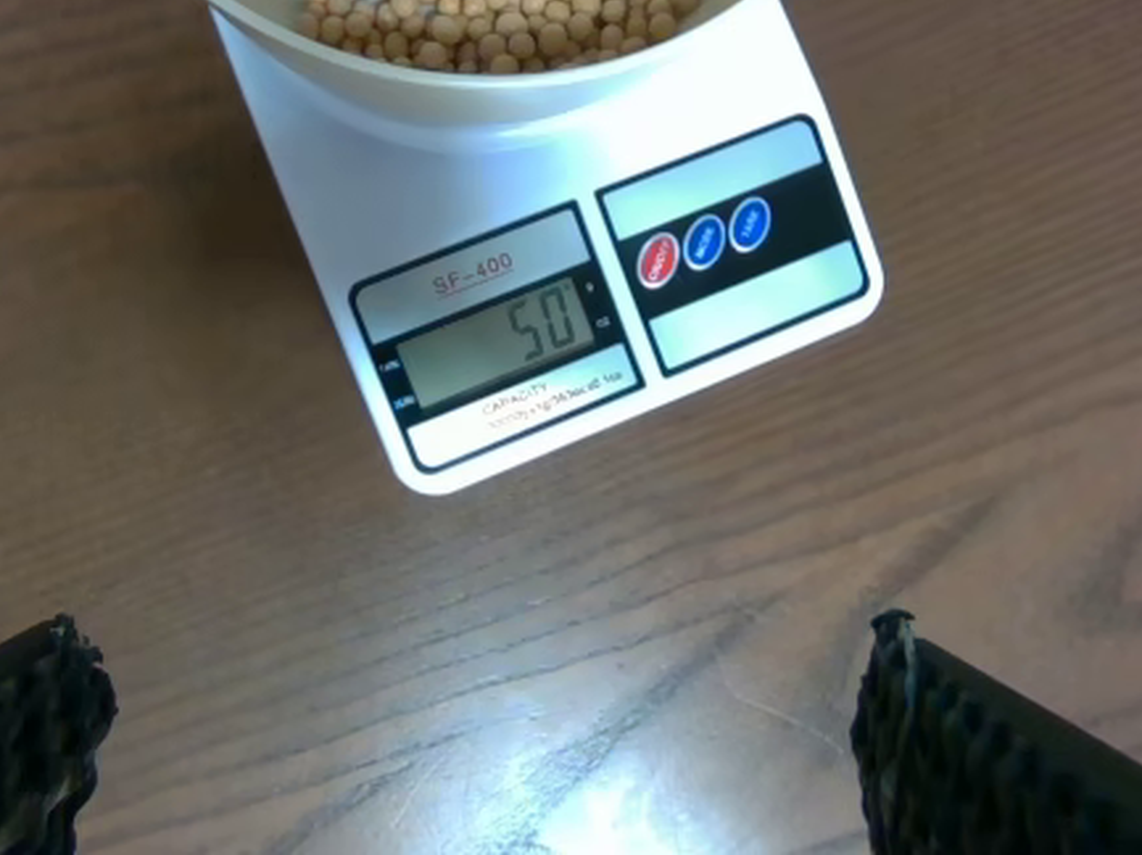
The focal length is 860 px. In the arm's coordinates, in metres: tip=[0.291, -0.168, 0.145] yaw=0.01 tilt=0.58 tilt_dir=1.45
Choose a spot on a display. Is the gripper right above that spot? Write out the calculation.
Display: at (526, 331)
Spot straight below the gripper: (439, 558)
Error right in the picture ~ 0.023 m
Error up in the picture ~ 0.064 m
Picture right, in the arm's axes = (cos(yaw), sin(yaw)) = (cos(0.01), sin(0.01)) = (1.000, 0.010)
Picture up, in the arm's axes = (-sin(yaw), cos(yaw)) = (-0.010, 1.000)
Move = error right * picture right + error up * picture up = 0.023 * (1.000, 0.010) + 0.064 * (-0.010, 1.000) = (0.022, 0.064) m
Target = tip + move = (0.291, -0.168) + (0.022, 0.064) = (0.313, -0.104) m
Length of the move = sqrt(0.022**2 + 0.064**2) = 0.068 m
Lined up (within 0.02 m)? 0.068 >= 0.02, so no
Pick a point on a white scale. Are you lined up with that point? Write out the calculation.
White scale: at (578, 262)
Spot straight below the gripper: (439, 558)
Error right in the picture ~ 0.037 m
Error up in the picture ~ 0.083 m
Picture right, in the arm's axes = (cos(yaw), sin(yaw)) = (cos(0.01), sin(0.01)) = (1.000, 0.010)
Picture up, in the arm's axes = (-sin(yaw), cos(yaw)) = (-0.010, 1.000)
Move = error right * picture right + error up * picture up = 0.037 * (1.000, 0.010) + 0.083 * (-0.010, 1.000) = (0.036, 0.083) m
Target = tip + move = (0.291, -0.168) + (0.036, 0.083) = (0.327, -0.085) m
Length of the move = sqrt(0.036**2 + 0.083**2) = 0.090 m
Lined up (within 0.02 m)? 0.090 >= 0.02, so no
